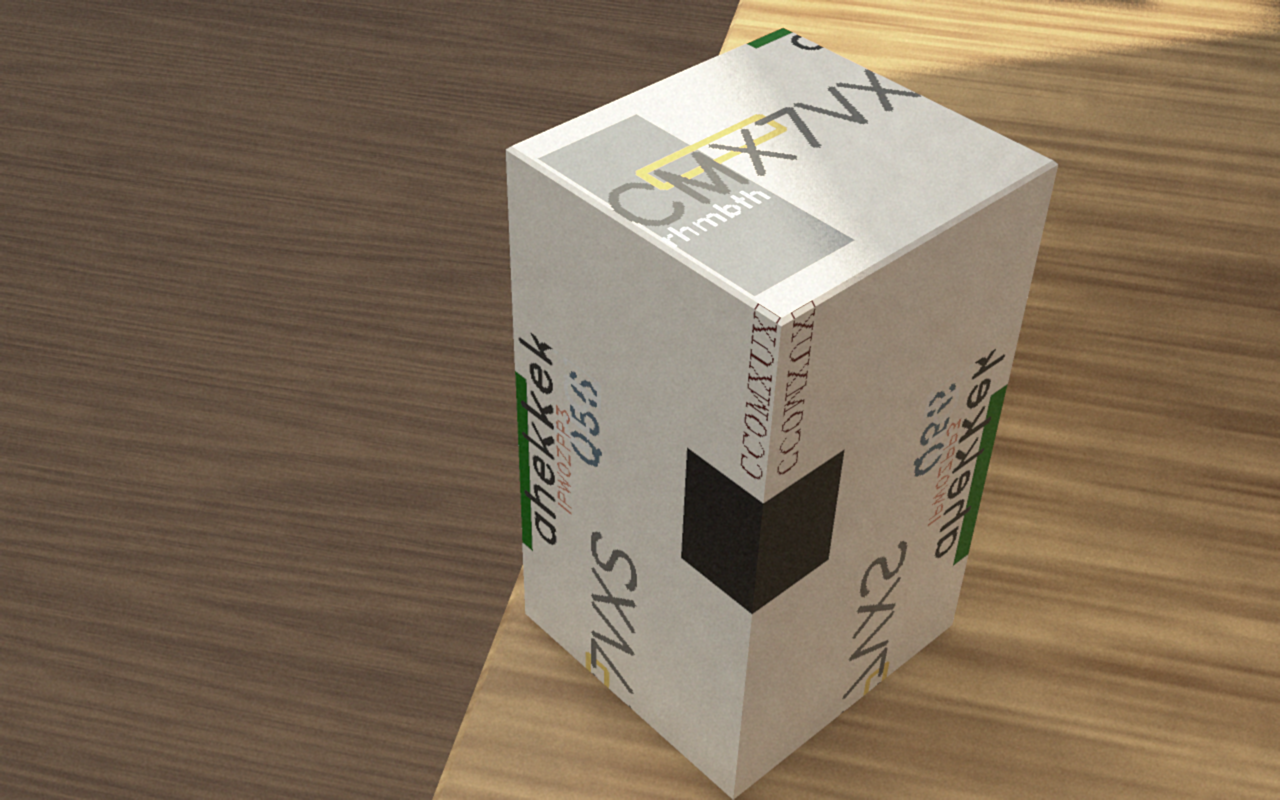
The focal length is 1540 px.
The distance from the camera to the spot at (x=896, y=580) is 318 mm.
How much farther the spot at (x=88, y=777) is than the spot at (x=592, y=210) from the camera: 942 mm.
Looking through the camera, the box at (x=760, y=385) is about 247 mm away.
The distance separating the box at (x=760, y=385) and the spot at (x=88, y=777) is roughly 1099 mm.
